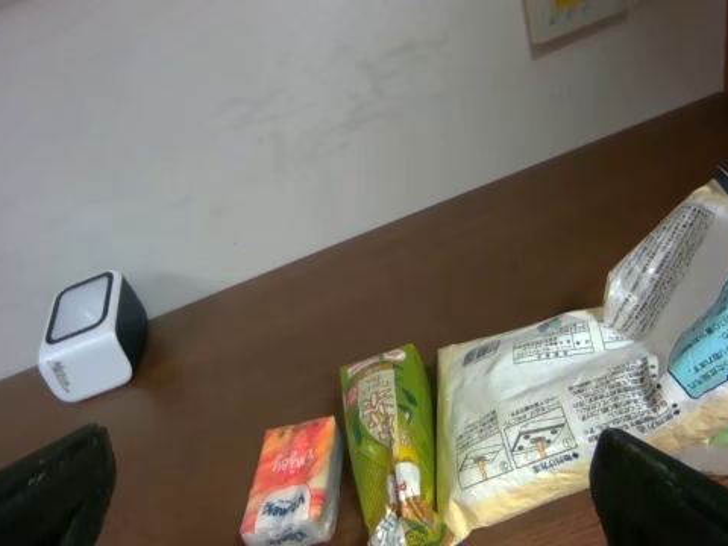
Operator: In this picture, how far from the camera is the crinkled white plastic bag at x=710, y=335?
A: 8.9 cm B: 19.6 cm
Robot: B: 19.6 cm
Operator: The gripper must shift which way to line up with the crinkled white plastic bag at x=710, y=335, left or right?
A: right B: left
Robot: A: right
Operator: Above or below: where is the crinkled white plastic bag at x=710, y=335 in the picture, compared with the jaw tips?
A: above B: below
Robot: A: above
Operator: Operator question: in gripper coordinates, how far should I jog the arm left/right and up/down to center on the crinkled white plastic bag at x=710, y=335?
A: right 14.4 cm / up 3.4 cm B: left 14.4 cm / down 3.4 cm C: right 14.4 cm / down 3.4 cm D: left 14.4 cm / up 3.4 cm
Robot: C: right 14.4 cm / down 3.4 cm
